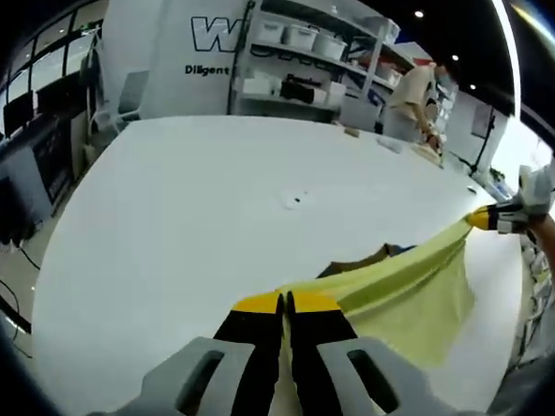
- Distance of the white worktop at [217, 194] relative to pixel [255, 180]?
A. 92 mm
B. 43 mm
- A
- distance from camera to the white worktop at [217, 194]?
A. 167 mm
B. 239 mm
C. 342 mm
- C
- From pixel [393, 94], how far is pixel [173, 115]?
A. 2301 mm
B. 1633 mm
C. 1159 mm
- A
